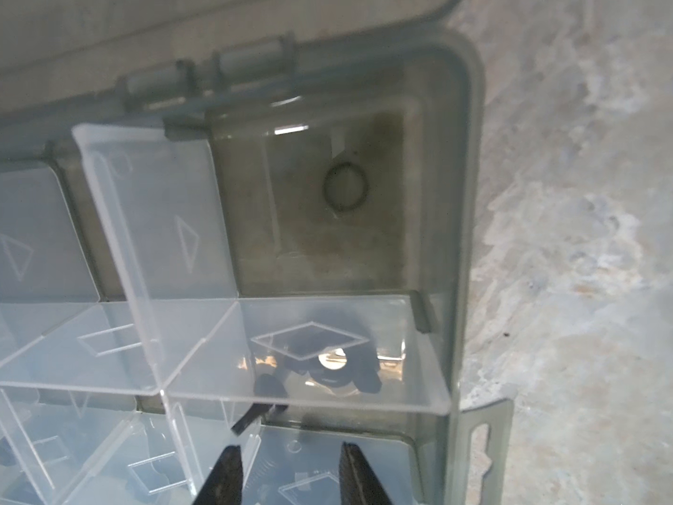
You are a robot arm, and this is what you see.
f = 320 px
For the tool tip to get to the lid at x=4, y=43, move it 12.4 cm left, 11.0 cm up and 9.7 cm forward.
